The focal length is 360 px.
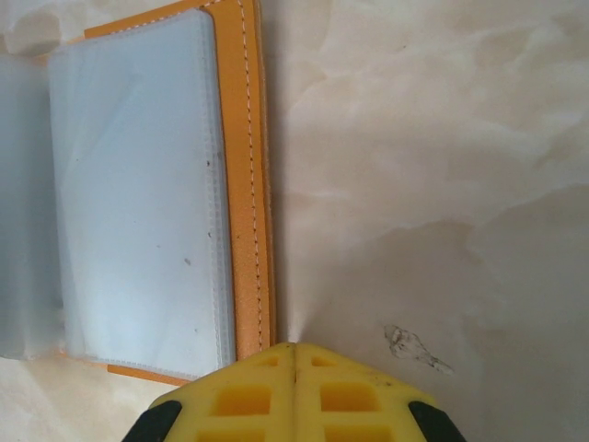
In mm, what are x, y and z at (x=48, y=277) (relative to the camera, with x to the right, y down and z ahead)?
(-80, 17, 117)

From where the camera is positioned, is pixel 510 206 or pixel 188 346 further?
pixel 188 346

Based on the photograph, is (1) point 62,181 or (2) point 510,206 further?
(1) point 62,181

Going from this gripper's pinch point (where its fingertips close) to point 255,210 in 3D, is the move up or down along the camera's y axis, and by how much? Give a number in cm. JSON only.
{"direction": "up", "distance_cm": 3.9}

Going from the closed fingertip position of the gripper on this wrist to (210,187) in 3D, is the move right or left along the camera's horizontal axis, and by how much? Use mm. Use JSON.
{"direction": "left", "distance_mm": 22}

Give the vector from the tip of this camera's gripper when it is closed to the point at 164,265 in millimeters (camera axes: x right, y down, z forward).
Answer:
(-36, -24, 4)

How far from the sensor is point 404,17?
3.16 inches

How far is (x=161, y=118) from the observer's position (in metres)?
0.094

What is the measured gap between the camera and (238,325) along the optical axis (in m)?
0.094

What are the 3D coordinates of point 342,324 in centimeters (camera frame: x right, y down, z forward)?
(1.2, 2.5, 8.9)

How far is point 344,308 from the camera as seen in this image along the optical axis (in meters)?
0.089

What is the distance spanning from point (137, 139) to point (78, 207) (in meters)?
0.032

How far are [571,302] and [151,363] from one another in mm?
104

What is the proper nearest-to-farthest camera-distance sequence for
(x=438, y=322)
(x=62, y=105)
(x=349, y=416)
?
1. (x=349, y=416)
2. (x=438, y=322)
3. (x=62, y=105)

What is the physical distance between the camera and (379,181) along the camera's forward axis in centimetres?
8.4

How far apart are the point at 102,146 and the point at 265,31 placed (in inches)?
2.20

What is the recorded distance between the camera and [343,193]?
0.287 feet

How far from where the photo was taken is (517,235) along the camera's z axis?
0.074 meters

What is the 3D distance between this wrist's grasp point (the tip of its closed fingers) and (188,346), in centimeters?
3.0

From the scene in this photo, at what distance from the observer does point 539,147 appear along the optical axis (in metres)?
0.072

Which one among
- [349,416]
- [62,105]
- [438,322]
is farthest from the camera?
[62,105]

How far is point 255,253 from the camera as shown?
90mm

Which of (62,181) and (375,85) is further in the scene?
(62,181)

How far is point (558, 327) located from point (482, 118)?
0.045 m

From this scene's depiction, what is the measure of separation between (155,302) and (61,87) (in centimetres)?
7.2

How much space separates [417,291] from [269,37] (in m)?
0.073

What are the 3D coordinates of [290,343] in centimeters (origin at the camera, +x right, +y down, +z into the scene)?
(-0.1, 2.9, 8.9)
